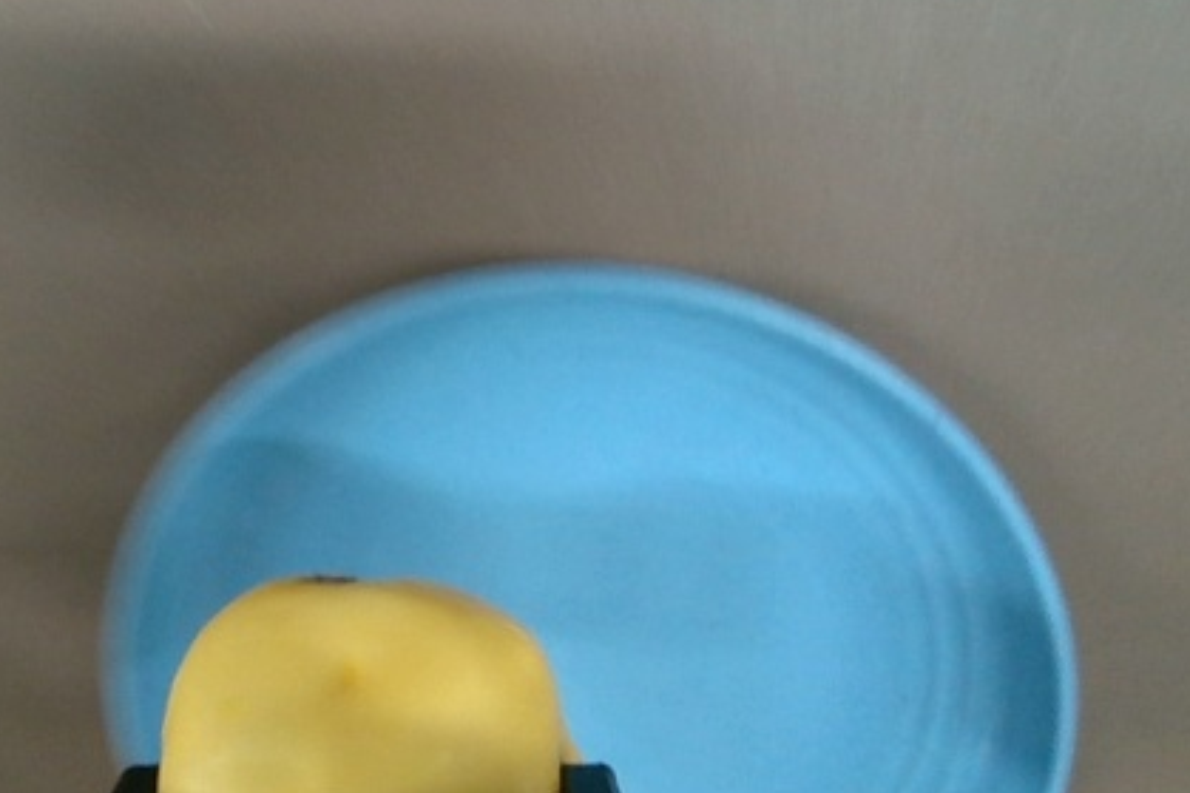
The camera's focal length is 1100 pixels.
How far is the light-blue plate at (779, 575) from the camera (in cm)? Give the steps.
True size ≈ 19.2 cm
Edges: (171, 450), (1075, 707)
Apparent size = √((1075 - 171)² + (707 - 450)²) = 940 px
Distance = focal length · true size / apparent size = 1100 · 19.2 / 940 = 22.5 cm
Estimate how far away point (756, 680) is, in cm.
23.5
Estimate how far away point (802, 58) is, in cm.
20.1
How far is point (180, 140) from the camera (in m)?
0.222
